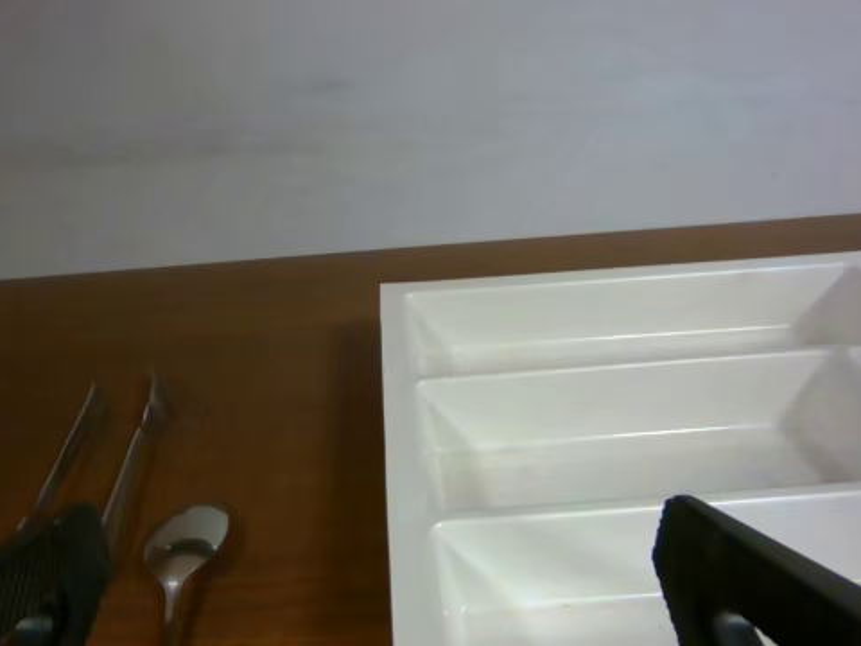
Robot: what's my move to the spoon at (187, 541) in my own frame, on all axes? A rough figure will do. Left 10cm, down 16cm, forward 15cm.
